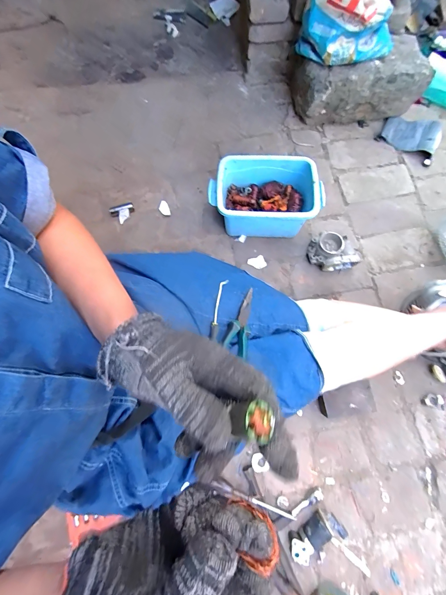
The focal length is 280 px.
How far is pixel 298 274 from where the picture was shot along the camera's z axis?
808 millimetres

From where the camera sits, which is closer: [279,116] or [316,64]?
[316,64]

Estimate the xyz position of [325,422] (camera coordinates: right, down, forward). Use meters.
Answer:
(0.258, 0.309, 0.736)

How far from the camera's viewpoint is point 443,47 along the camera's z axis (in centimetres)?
92.2

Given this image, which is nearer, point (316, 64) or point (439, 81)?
point (316, 64)

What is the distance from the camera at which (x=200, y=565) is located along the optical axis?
6.36 inches

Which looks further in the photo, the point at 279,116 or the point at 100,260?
the point at 279,116

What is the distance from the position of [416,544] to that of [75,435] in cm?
79.9

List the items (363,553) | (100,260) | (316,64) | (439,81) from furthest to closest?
(439,81)
(316,64)
(363,553)
(100,260)

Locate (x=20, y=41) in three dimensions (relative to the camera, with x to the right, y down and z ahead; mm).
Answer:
(-830, -1052, 1024)

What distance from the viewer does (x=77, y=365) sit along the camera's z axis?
27.0 cm

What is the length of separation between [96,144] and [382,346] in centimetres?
109.9

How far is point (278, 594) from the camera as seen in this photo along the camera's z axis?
646 mm

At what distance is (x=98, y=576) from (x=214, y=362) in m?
0.142

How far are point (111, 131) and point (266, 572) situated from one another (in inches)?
47.51

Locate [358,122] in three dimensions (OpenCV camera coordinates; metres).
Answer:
(0.461, -0.604, 0.913)

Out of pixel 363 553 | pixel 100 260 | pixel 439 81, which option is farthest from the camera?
pixel 439 81

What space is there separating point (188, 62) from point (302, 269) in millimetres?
952

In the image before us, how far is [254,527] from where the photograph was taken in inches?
6.92

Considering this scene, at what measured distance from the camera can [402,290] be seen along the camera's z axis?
0.803m

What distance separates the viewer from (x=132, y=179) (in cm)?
93.4

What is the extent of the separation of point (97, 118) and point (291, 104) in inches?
28.39

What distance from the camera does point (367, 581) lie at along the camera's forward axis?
660 mm
